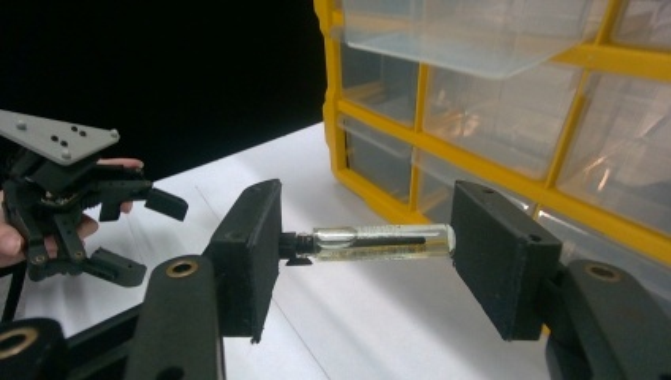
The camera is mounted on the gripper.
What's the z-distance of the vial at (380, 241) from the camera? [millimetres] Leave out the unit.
84

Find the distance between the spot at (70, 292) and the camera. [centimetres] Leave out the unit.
34.3

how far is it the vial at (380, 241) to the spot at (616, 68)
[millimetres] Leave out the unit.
184

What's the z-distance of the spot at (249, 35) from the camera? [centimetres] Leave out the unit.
118.7

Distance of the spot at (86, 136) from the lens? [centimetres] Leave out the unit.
28.0

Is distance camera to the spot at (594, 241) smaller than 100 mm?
no

